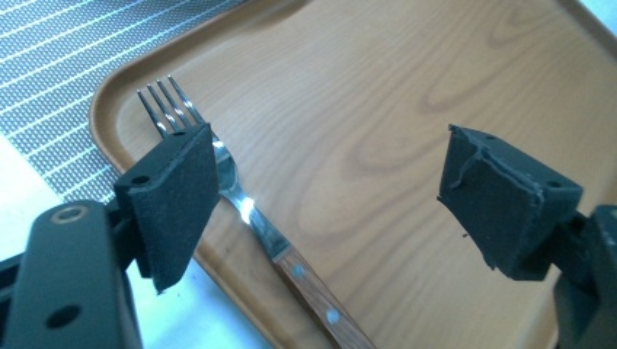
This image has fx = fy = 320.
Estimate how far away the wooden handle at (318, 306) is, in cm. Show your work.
Actual size ≈ 1.4 cm
Endpoints: (310, 313), (333, 295)
Size in pixels = sqrt((333 - 310)^2 + (313 - 295)^2) = 29 px
Depth = focal length * actual size / size in pixels = 320 * 1.4 / 29 = 15.4 cm
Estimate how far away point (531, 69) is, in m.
0.26
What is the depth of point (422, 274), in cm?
17.9
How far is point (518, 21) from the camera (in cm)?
27.0
